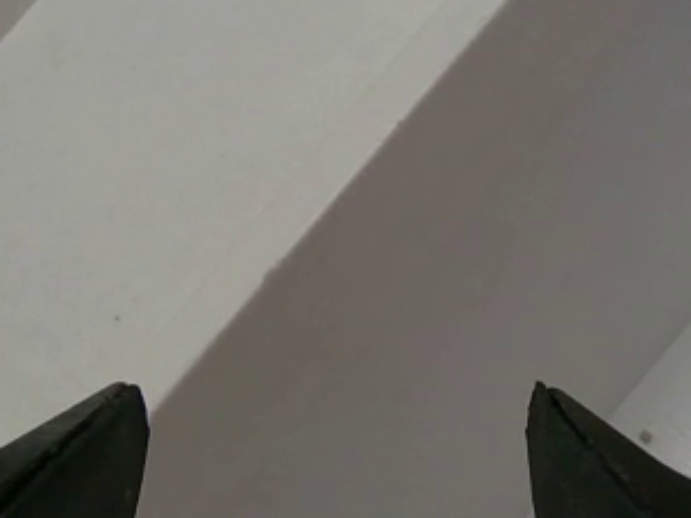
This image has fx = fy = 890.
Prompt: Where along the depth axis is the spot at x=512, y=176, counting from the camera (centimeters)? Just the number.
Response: 23.4

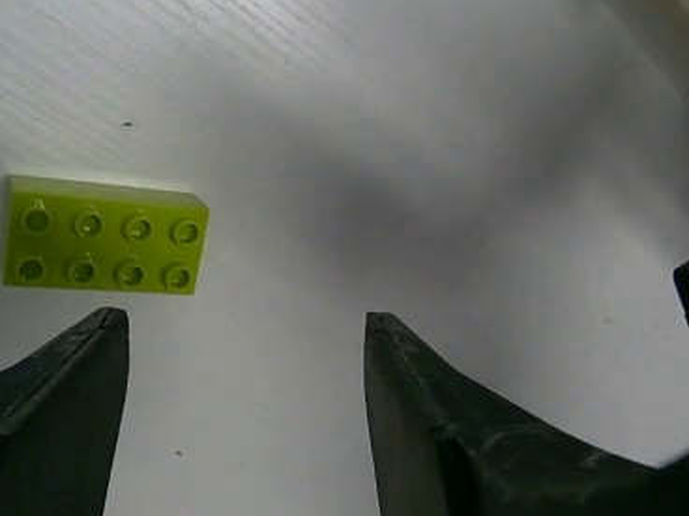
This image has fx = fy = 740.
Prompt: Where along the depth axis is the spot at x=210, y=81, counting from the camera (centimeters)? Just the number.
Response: 24.6

